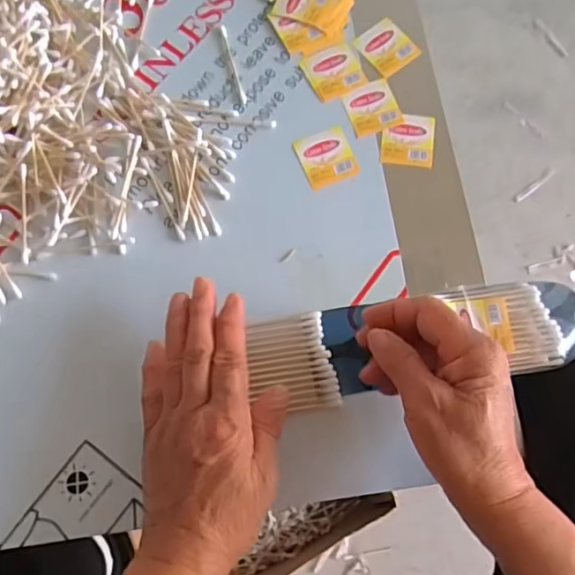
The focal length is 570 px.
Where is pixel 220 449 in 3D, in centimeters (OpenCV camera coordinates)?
(-3.6, 8.9, 31.1)

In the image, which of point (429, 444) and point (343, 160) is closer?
point (429, 444)

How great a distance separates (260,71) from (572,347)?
1.009 ft

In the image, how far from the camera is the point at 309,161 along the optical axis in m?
0.43

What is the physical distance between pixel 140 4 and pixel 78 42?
0.06 metres

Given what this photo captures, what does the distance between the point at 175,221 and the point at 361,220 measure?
13.5cm

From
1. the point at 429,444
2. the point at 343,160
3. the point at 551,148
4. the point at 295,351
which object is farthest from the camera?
the point at 551,148

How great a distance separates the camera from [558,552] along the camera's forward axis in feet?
0.86

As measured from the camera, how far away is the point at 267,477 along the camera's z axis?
0.32 m

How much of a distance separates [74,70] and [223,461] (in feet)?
1.04

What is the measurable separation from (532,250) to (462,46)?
369 mm

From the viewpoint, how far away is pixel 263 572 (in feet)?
2.48

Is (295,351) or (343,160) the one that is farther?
(343,160)

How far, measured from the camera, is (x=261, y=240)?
0.41 meters

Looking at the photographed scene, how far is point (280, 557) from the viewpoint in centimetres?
75.4

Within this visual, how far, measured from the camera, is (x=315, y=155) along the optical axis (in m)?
0.43

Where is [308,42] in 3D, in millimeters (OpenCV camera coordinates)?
(17, -195, 453)

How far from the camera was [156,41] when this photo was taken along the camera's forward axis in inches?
17.84

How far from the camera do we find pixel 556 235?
884 millimetres

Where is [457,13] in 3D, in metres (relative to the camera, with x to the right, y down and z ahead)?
(0.292, -0.471, 0.978)

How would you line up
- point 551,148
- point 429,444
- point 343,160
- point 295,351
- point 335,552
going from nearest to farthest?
point 429,444 < point 295,351 < point 343,160 < point 335,552 < point 551,148

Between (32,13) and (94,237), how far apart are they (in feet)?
0.58

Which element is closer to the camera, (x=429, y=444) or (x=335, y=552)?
(x=429, y=444)
